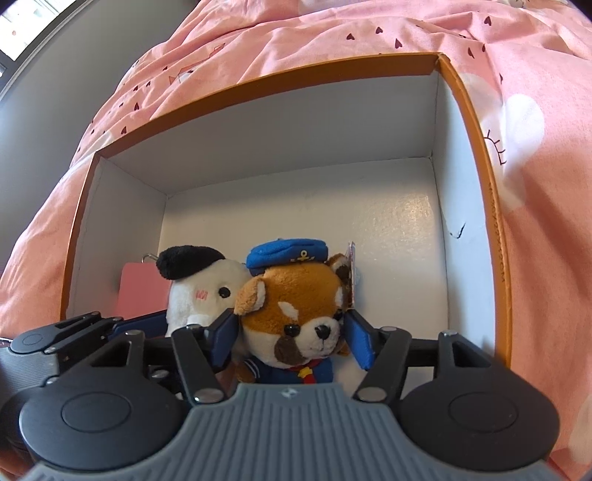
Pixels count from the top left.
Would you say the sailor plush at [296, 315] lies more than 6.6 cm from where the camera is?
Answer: Yes.
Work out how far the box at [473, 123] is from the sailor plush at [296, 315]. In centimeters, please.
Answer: 12.1
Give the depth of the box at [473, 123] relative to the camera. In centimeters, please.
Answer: 9.6
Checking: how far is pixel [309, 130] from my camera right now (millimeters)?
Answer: 189
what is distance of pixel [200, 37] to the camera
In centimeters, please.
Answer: 37.7
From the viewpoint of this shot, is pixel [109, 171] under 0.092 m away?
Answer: No.
